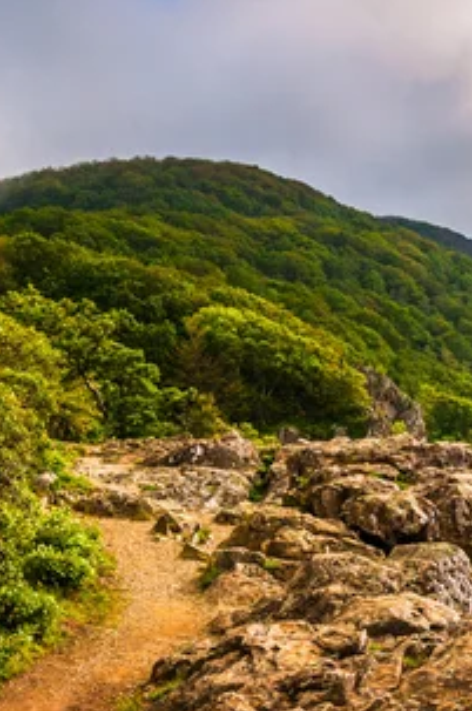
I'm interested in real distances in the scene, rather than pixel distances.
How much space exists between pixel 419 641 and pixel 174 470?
26394 millimetres

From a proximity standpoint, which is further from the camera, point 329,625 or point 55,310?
point 55,310

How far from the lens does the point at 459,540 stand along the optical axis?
2861cm

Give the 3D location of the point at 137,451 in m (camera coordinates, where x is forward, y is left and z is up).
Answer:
(44.64, 6.03, -5.94)

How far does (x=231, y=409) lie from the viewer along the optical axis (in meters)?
79.1

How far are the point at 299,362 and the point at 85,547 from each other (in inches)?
2340

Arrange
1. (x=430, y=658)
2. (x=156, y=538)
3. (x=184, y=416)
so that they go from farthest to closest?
(x=184, y=416), (x=156, y=538), (x=430, y=658)

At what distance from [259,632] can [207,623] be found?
5390 mm

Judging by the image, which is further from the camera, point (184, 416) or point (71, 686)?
point (184, 416)

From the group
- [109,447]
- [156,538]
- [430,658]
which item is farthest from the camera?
[109,447]

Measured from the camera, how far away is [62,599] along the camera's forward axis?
1918 centimetres

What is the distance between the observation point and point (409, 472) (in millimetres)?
40156

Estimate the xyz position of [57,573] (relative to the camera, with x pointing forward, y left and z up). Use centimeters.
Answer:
(1984, 495, -607)

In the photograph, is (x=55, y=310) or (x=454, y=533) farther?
(x=55, y=310)

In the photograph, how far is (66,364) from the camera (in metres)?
59.6

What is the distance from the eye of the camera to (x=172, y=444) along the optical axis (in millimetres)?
45129

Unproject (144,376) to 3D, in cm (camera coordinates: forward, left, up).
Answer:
(6407, 797, -198)

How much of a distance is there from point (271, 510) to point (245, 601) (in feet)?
29.0

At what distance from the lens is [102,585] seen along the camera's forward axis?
21.2m

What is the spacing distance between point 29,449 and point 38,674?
5.08 metres

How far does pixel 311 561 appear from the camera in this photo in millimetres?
19271

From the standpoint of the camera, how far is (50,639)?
54.4 feet

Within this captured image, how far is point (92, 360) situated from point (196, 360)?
58.6 feet
